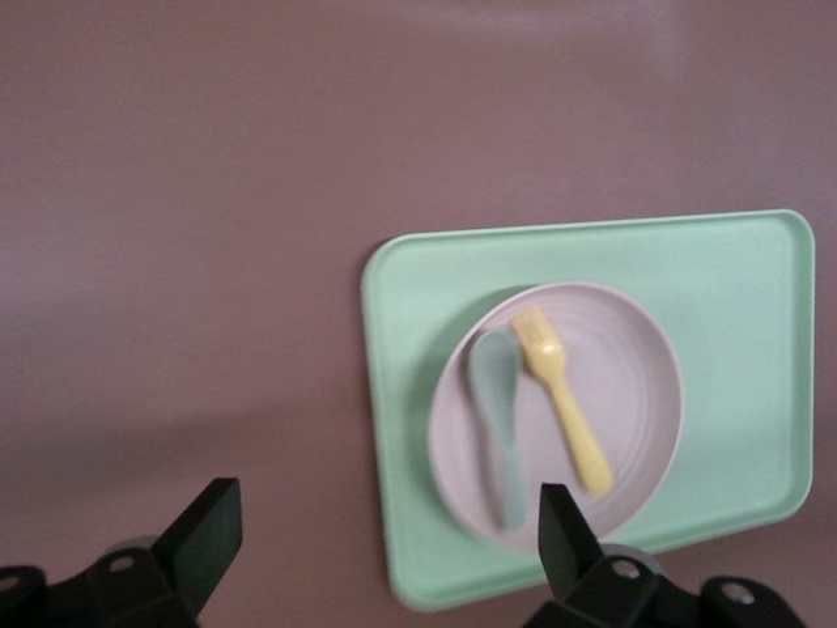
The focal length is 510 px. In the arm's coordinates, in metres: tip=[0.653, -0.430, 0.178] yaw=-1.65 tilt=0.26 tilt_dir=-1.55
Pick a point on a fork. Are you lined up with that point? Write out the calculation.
Fork: at (544, 352)
Going straight down, the gripper lands at: (338, 399)
Gap right in the picture ≈ 0.138 m
Gap up in the picture ≈ 0.026 m
Picture right, in the arm's axes = (cos(yaw), sin(yaw)) = (cos(-1.65), sin(-1.65)) = (-0.079, -0.997)
Picture up, in the arm's axes = (-sin(yaw), cos(yaw)) = (0.997, -0.079)
Move = gap right · picture right + gap up · picture up = 0.138 · (-0.079, -0.997) + 0.026 · (0.997, -0.079) = (0.015, -0.140) m
Target = tip + move = (0.653, -0.430) + (0.015, -0.140) = (0.668, -0.570) m
Distance to move = √(0.015² + (-0.140)²) = 0.141 m
Lined up (within 0.02 m)? 0.141 ≥ 0.02, so no
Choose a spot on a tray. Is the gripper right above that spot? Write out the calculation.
Tray: at (725, 280)
Going straight down, the gripper lands at: (338, 399)
Gap right in the picture ≈ 0.310 m
Gap up in the picture ≈ 0.072 m
Picture right, in the arm's axes = (cos(yaw), sin(yaw)) = (cos(-1.65), sin(-1.65)) = (-0.079, -0.997)
Picture up, in the arm's axes = (-sin(yaw), cos(yaw)) = (0.997, -0.079)
Move = gap right · picture right + gap up · picture up = 0.310 · (-0.079, -0.997) + 0.072 · (0.997, -0.079) = (0.047, -0.315) m
Target = tip + move = (0.653, -0.430) + (0.047, -0.315) = (0.700, -0.745) m
Distance to move = √(0.047² + (-0.315)²) = 0.318 m
Lined up (within 0.02 m)? 0.318 ≥ 0.02, so no
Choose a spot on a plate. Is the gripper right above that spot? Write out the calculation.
Plate: at (623, 372)
Going straight down, the gripper lands at: (338, 399)
Gap right in the picture ≈ 0.209 m
Gap up in the picture ≈ 0.006 m
Picture right, in the arm's axes = (cos(yaw), sin(yaw)) = (cos(-1.65), sin(-1.65)) = (-0.079, -0.997)
Picture up, in the arm's axes = (-sin(yaw), cos(yaw)) = (0.997, -0.079)
Move = gap right · picture right + gap up · picture up = 0.209 · (-0.079, -0.997) + 0.006 · (0.997, -0.079) = (-0.011, -0.209) m
Target = tip + move = (0.653, -0.430) + (-0.011, -0.209) = (0.642, -0.639) m
Distance to move = √((-0.011)² + (-0.209)²) = 0.209 m
Lined up (within 0.02 m)? 0.209 ≥ 0.02, so no
